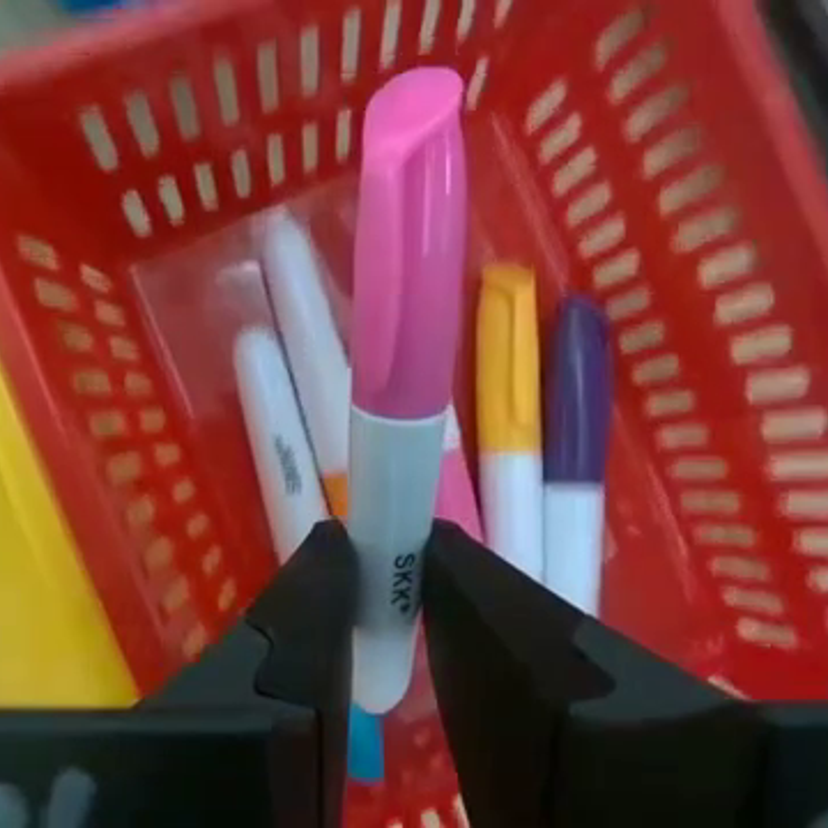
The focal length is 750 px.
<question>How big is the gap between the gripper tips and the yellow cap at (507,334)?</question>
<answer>5.7 centimetres from the fingertips.</answer>
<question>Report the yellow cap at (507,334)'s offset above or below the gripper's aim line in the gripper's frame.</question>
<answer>It's 2.0 centimetres up.</answer>
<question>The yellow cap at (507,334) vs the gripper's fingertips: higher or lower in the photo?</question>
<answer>The yellow cap at (507,334) is higher in the photo.</answer>
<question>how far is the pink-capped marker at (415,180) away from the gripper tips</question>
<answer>The pink-capped marker at (415,180) is 5.5 centimetres away.</answer>
